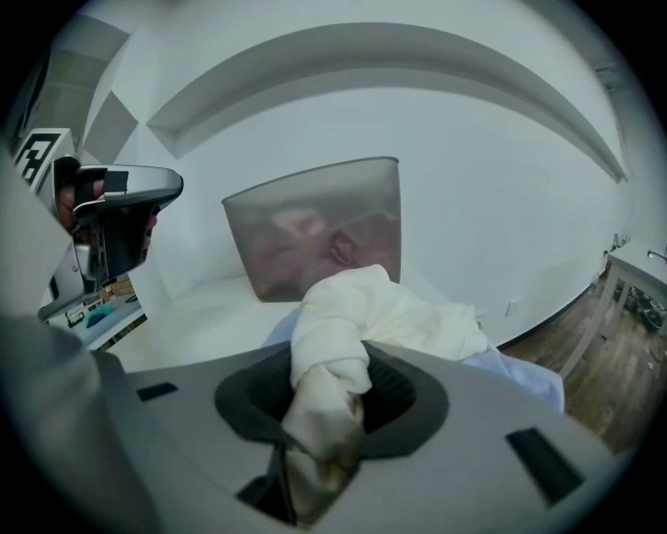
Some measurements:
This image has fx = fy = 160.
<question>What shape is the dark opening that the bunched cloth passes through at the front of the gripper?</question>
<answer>Roughly rounded, like a ring</answer>
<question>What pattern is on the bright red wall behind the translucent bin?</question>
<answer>The wall isn't red or patterned; it is plain white.</answer>
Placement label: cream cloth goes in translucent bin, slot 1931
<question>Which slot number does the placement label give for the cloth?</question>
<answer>Slot 1931</answer>
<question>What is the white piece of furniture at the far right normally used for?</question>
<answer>Working at or putting things on</answer>
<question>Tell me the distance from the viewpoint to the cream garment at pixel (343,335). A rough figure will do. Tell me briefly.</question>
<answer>9 cm or so.</answer>
